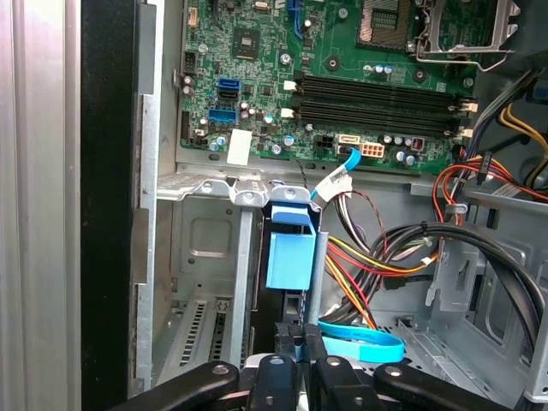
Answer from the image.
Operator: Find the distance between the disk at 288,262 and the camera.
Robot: ~15.4 cm
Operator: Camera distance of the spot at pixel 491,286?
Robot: ~30.9 cm
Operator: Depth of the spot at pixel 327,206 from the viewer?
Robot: ~29.9 cm
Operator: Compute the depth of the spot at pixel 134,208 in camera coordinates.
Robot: ~13.2 cm
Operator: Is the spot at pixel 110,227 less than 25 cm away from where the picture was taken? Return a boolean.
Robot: True
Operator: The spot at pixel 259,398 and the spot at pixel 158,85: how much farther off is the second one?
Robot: ~4.2 cm
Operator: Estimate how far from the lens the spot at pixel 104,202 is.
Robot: ~12.7 cm
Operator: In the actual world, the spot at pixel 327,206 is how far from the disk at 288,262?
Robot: ~15.3 cm
